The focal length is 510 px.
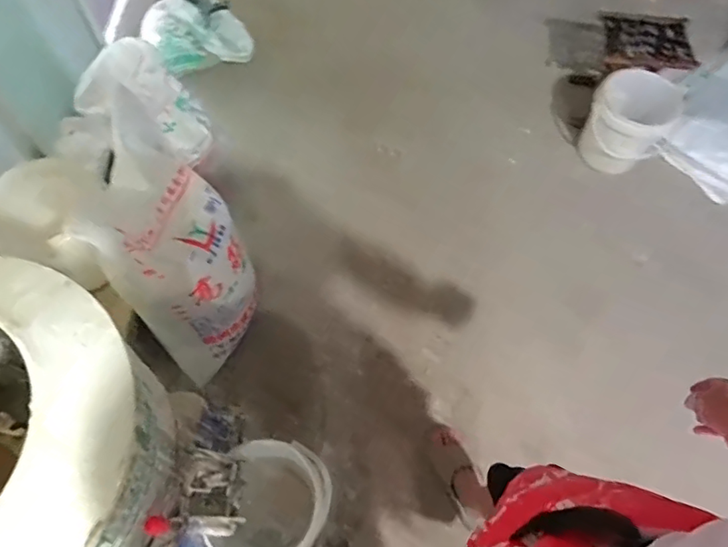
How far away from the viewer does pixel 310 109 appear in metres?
1.94

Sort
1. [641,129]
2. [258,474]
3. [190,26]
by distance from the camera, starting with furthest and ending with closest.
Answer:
[190,26] → [641,129] → [258,474]

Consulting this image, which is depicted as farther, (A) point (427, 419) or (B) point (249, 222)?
(B) point (249, 222)

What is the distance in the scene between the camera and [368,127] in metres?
1.91

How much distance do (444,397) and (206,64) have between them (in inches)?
56.71

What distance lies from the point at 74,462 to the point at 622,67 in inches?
66.43

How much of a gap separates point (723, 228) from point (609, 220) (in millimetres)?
333

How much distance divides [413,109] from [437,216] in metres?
0.41

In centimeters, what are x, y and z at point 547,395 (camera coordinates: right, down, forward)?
(52.2, 34.7, 145.8)

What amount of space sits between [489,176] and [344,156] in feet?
1.74

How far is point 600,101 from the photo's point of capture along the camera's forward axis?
1.56 m

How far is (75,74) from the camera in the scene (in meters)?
1.76

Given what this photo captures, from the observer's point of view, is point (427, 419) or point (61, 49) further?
point (61, 49)

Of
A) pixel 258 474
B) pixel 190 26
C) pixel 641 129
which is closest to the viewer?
pixel 258 474

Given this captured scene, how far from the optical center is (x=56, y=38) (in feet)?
5.52

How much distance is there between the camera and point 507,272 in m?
1.92

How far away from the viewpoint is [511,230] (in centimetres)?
189.3

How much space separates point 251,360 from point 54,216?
59.7 centimetres

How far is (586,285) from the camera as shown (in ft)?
6.05

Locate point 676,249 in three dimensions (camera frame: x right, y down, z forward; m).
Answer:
(1.038, -0.078, 1.706)

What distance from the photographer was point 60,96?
1.77 metres

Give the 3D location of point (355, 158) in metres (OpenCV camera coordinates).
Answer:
(-0.031, -0.419, 1.865)

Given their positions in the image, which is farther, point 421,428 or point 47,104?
point 47,104
